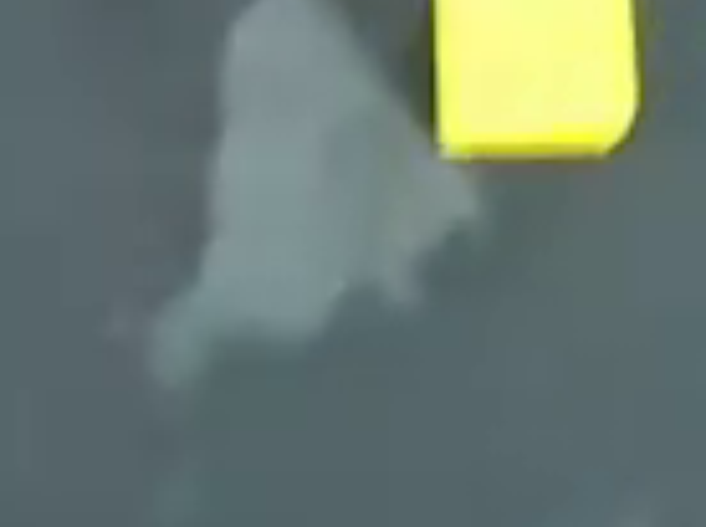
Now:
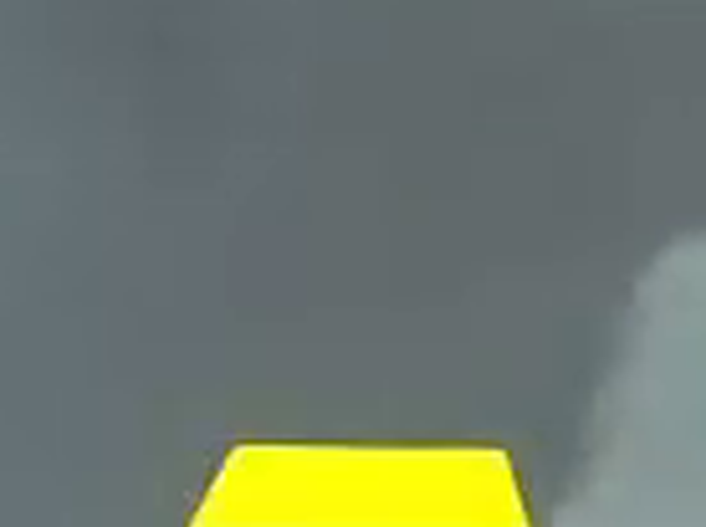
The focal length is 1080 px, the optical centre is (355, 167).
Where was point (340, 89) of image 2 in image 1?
out of view
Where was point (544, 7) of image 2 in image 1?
out of view
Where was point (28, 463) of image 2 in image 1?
out of view
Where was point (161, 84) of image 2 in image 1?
out of view
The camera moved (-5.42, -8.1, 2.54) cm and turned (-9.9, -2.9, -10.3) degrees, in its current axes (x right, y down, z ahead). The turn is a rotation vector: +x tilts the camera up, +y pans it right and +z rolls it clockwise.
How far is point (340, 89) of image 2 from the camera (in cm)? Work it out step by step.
In image 1: out of view, so can't triangulate
Depth: about 17.9 cm
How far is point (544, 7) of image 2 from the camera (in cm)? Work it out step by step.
In image 1: out of view, so can't triangulate
Depth: about 17.3 cm
